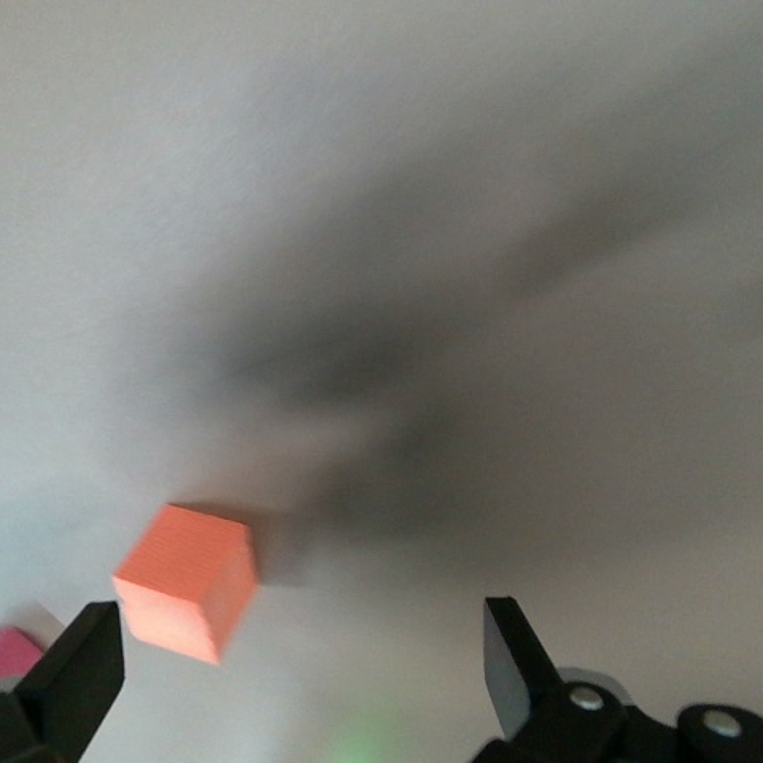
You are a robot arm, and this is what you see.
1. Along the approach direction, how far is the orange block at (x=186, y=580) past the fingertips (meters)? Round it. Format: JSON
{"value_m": 0.19}
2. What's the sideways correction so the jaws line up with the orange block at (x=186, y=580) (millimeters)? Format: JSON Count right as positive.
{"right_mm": -79}
